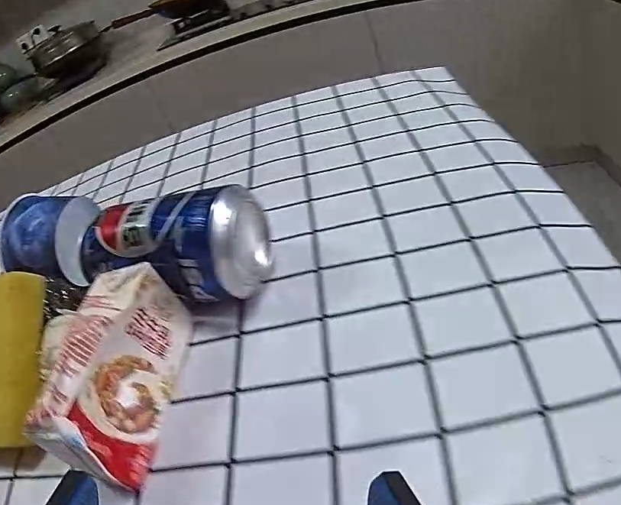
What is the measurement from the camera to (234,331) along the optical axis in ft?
0.82

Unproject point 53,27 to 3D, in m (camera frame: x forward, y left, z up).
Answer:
(1.625, 1.013, 1.028)

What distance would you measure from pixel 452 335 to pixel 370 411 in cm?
5.5

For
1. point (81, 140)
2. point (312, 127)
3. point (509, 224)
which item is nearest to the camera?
point (509, 224)

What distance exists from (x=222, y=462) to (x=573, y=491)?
0.490 feet

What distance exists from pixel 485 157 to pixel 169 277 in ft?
0.79

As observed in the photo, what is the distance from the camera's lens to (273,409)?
204 mm

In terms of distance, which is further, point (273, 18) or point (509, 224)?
point (273, 18)

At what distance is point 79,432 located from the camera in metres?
0.16

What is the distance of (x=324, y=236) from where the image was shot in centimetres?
29.7

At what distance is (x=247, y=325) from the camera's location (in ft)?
0.83

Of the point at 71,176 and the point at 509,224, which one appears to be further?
the point at 71,176

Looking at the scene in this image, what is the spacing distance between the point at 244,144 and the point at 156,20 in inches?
71.21

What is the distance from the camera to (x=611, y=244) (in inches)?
54.81

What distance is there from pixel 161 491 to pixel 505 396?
0.16m

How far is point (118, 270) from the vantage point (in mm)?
236

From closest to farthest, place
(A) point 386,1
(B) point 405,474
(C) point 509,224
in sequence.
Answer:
1. (B) point 405,474
2. (C) point 509,224
3. (A) point 386,1

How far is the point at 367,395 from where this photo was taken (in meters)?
0.20

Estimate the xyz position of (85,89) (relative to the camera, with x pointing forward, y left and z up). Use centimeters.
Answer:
(152.6, 78.8, 64.7)

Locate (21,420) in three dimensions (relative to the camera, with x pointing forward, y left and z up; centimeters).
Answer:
(20.2, 15.3, -8.4)

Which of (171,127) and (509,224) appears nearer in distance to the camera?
(509,224)

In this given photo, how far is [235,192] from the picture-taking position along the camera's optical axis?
248 mm
